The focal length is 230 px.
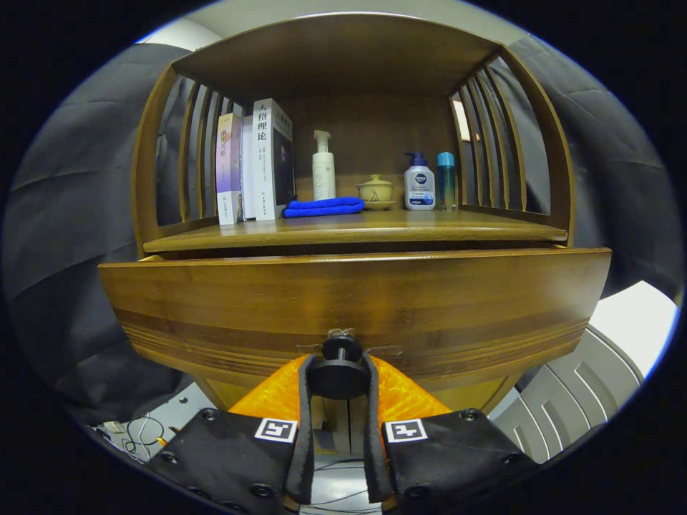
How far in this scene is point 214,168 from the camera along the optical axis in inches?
14.42

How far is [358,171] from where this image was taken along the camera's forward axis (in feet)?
1.694

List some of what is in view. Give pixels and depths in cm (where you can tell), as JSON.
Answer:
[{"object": "knob", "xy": [339, 372], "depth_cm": 10.8}, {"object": "drawer", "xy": [353, 300], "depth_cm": 14.2}, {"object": "bench", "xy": [381, 225]}]

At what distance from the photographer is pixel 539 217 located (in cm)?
23.3

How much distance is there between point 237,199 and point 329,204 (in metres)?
0.162

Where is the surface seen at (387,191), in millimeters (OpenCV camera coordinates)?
(87, -151, 443)

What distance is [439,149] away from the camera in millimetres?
480

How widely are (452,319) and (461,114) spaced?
0.567 m

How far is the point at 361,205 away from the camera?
0.392 m

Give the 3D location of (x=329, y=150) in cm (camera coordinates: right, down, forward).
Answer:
(-3.3, -29.3, 50.5)

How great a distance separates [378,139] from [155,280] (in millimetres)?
541

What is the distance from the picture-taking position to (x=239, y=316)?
152mm

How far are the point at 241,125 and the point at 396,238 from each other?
384 mm

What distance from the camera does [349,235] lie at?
0.665 ft

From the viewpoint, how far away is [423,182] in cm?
42.8

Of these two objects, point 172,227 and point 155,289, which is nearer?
point 155,289

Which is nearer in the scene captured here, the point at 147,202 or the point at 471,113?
the point at 147,202

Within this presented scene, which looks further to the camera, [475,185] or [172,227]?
[475,185]
